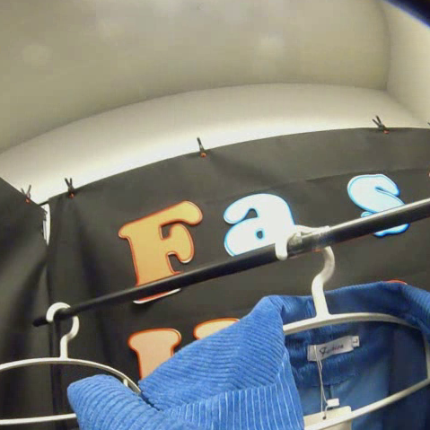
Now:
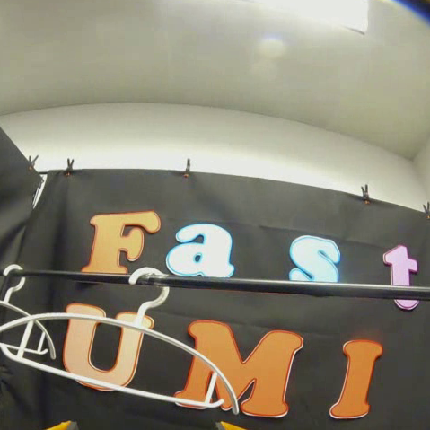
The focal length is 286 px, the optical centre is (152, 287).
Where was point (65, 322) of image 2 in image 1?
[135, 359]
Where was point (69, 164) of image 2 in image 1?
[69, 184]
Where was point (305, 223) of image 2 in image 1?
[348, 164]
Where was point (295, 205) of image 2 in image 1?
[328, 150]
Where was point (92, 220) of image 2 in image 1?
[121, 233]
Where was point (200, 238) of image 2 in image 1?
[252, 212]
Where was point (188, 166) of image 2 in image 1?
[200, 145]
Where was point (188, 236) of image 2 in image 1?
[238, 214]
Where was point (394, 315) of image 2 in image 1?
out of view
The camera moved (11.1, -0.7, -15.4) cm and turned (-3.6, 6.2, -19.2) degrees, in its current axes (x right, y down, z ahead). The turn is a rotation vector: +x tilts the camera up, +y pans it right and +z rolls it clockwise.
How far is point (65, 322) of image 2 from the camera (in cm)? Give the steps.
In image 1: (135, 359)
Lens distortion: too large to triangulate
Depth by eye ≈ 91.5 cm
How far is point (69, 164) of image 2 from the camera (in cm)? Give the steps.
In image 1: (69, 184)
Lens distortion: too large to triangulate
Depth by eye ≈ 114.4 cm
